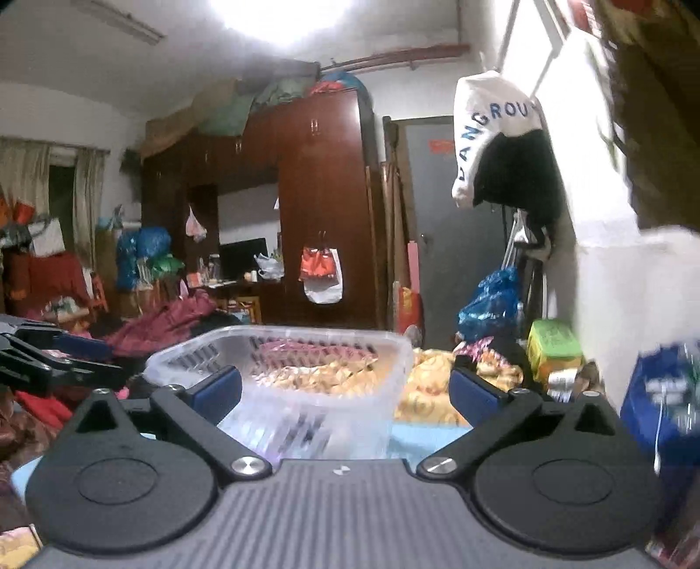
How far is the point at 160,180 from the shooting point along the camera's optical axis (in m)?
2.986

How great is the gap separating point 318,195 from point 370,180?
425mm

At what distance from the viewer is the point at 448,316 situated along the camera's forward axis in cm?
260.6

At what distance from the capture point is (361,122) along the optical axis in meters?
2.361

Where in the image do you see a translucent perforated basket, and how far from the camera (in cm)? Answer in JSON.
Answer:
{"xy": [280, 372], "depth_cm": 44.4}

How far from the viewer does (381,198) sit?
2638mm

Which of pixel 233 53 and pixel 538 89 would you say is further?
pixel 233 53

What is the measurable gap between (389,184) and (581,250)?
78.98 inches

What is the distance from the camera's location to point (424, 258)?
102.70 inches

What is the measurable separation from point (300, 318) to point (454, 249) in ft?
4.546

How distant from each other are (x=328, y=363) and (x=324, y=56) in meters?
3.375

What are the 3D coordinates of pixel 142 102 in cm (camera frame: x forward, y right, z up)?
(296.0, -256.8, 240.8)

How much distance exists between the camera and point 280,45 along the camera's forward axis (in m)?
2.546

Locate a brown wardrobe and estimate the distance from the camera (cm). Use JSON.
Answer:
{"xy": [323, 206], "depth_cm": 251.2}

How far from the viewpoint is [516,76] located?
4.064 feet

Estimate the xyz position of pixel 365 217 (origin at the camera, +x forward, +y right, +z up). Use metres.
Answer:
(2.428, 0.133, 0.585)

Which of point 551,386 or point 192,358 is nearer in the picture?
point 192,358

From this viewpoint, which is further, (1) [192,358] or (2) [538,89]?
(2) [538,89]

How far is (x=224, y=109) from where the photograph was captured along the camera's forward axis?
8.549ft
